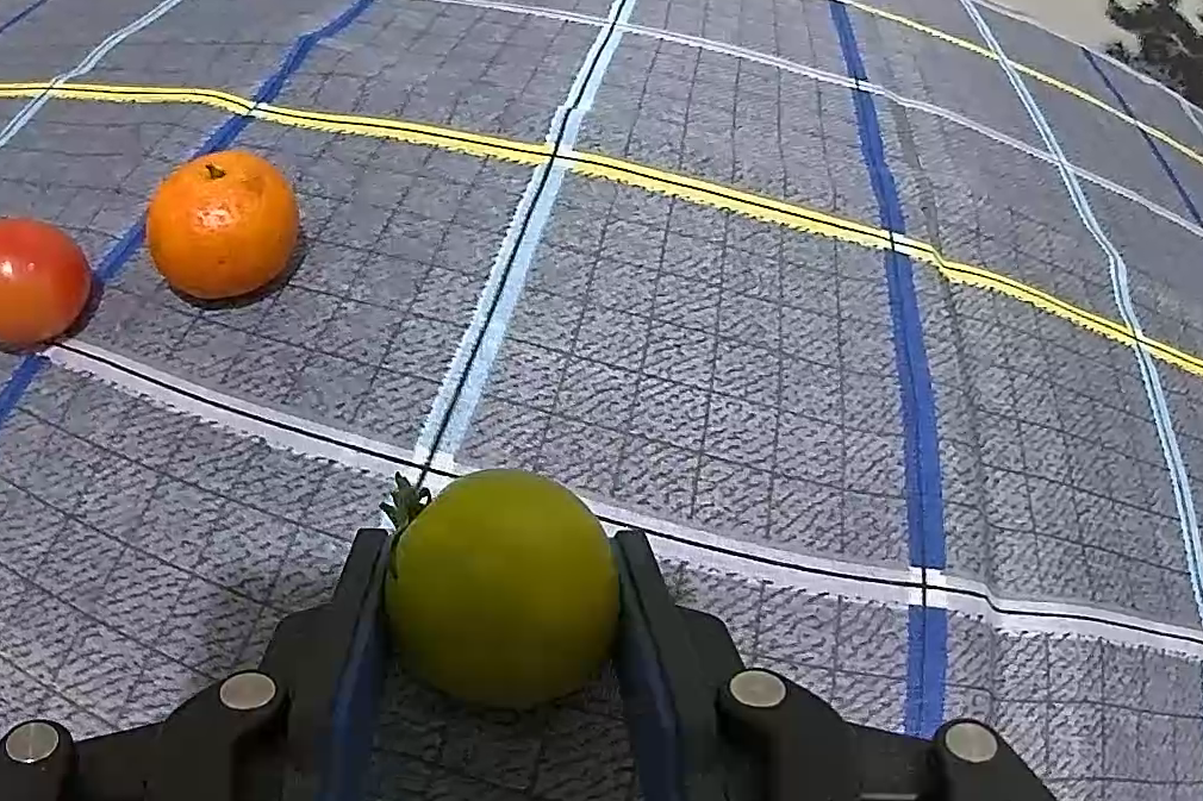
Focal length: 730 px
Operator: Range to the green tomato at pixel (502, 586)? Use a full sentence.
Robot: The green tomato at pixel (502, 586) sits 96 millimeters from the camera.
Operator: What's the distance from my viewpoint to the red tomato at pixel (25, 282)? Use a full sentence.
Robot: The distance from the camera to the red tomato at pixel (25, 282) comes out to 145 millimeters.
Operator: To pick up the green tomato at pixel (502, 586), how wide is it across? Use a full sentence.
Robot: The real-world width of the green tomato at pixel (502, 586) is close to 34 millimeters.
